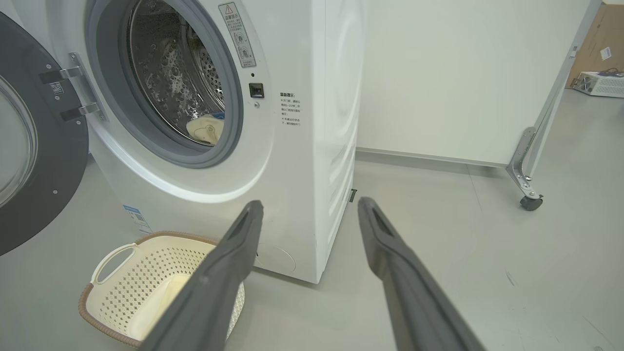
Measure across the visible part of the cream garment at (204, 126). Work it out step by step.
Real size: about 6.6 cm
Edges: (200, 140), (208, 114)
Size in pixels = sqrt((208 - 200)^2 + (140 - 114)^2) = 27 px
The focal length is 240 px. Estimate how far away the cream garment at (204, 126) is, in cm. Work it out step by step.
Depth = focal length * real size / size in pixels = 240 * 6.6 / 27 = 58.7 cm
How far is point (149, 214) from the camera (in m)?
0.637
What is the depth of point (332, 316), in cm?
53.2
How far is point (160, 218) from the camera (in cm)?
62.8
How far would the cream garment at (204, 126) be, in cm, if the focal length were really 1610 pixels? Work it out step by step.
Depth = focal length * real size / size in pixels = 1610 * 6.6 / 27 = 393.6 cm
